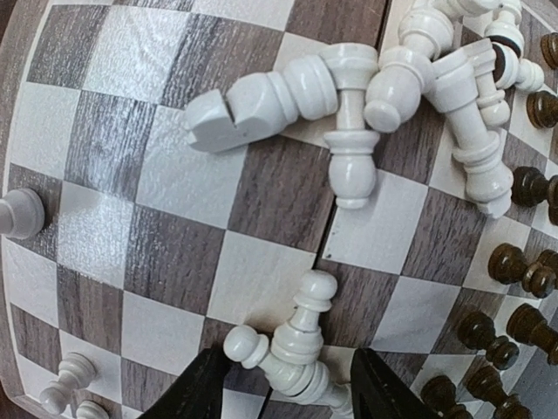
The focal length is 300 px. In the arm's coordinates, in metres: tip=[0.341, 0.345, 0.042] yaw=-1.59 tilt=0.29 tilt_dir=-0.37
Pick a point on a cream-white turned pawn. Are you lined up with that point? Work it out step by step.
Cream-white turned pawn: pixel (297, 344)
Going straight down, the gripper lands at: (288, 365)
Gap right in the picture: about 0.002 m
Gap up in the picture: about 0.017 m
Picture right, in the arm's axes = (cos(yaw), sin(yaw)) = (cos(-1.59), sin(-1.59)) = (-0.019, -1.000)
Picture up, in the arm's axes = (-sin(yaw), cos(yaw)) = (1.000, -0.019)
Move = gap right * picture right + gap up * picture up = 0.002 * (-0.019, -1.000) + 0.017 * (1.000, -0.019) = (0.017, -0.002) m
New position = tip + move = (0.341, 0.345) + (0.017, -0.002) = (0.358, 0.343) m
Distance to move = sqrt(0.017^2 + (-0.002)^2) = 0.017 m
Lined up (within 0.02 m)? 0.017 < 0.02, so yes
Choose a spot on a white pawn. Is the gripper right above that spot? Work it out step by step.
White pawn: pixel (351, 63)
Going straight down, the gripper lands at: (288, 365)
Gap right in the picture: about 0.014 m
Gap up in the picture: about 0.091 m
Picture right, in the arm's axes = (cos(yaw), sin(yaw)) = (cos(-1.59), sin(-1.59)) = (-0.019, -1.000)
Picture up, in the arm's axes = (-sin(yaw), cos(yaw)) = (1.000, -0.019)
Move = gap right * picture right + gap up * picture up = 0.014 * (-0.019, -1.000) + 0.091 * (1.000, -0.019) = (0.091, -0.016) m
New position = tip + move = (0.341, 0.345) + (0.091, -0.016) = (0.432, 0.329) m
Distance to move = sqrt(0.091^2 + (-0.016)^2) = 0.092 m
Lined up (within 0.02 m)? 0.092 >= 0.02, so no
